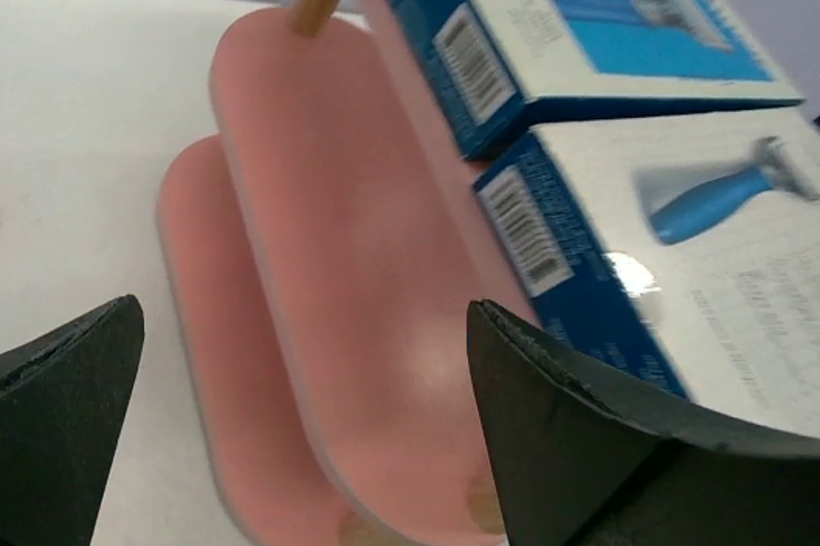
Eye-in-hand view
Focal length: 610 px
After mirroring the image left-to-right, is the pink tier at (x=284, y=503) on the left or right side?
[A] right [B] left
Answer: [A] right
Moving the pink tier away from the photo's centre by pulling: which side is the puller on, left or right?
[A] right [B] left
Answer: [B] left
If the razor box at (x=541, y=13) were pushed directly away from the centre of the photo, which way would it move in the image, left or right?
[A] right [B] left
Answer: [A] right
